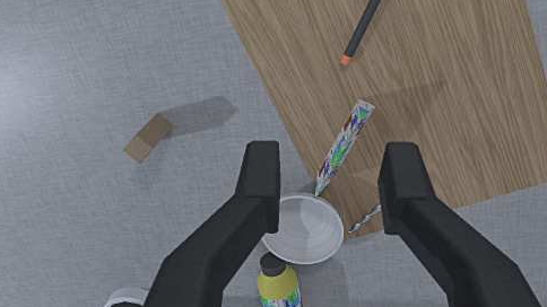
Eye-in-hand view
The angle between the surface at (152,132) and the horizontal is 90°.
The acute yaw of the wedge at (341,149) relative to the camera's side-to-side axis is 67°.
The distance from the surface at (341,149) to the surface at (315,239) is 15.1 cm.
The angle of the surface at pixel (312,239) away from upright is 49°.
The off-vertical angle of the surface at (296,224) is 89°.
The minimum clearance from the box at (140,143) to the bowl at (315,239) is 13.6 cm.
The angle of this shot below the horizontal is 60°.
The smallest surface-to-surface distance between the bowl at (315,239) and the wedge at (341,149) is 1.3 cm.
